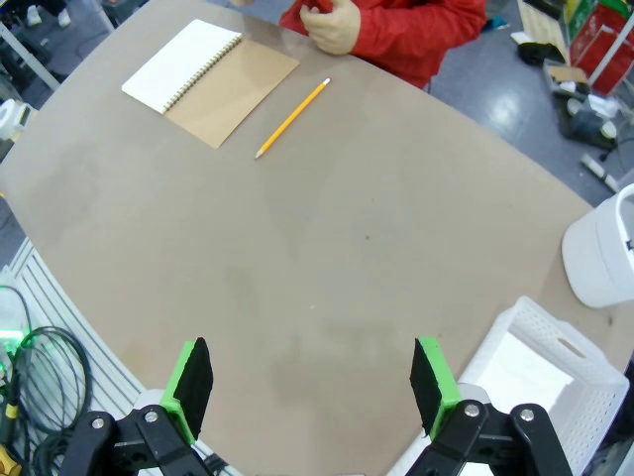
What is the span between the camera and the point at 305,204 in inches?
18.77

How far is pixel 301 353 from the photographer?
1.390 feet

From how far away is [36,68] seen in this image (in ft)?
4.903

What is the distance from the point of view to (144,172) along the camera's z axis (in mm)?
515

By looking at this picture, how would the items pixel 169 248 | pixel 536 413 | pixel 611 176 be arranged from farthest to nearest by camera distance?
pixel 611 176 > pixel 169 248 > pixel 536 413

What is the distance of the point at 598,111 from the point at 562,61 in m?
0.522

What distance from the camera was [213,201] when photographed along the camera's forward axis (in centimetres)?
48.9

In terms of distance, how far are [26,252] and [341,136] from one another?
76.4 centimetres

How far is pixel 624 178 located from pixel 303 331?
71.22 inches

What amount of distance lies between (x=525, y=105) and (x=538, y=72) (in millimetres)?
310

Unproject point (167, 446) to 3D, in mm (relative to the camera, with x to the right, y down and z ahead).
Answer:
(-38, 51, 76)

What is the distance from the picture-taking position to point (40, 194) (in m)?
0.529

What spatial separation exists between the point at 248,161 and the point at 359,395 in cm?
35.1

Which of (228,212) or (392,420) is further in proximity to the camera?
(228,212)

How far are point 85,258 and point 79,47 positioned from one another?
2392 millimetres

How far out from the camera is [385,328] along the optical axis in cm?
42.4

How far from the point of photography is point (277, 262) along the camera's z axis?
0.458 metres

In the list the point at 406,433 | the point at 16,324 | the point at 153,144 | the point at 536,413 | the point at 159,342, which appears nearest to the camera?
the point at 536,413

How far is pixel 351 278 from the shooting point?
1.458ft

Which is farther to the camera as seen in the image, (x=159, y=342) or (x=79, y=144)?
(x=79, y=144)

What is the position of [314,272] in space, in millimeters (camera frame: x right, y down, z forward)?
(-4, 33, 450)

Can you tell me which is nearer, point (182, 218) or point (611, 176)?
point (182, 218)

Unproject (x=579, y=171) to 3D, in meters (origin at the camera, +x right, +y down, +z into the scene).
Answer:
(1.265, -0.363, 1.385)
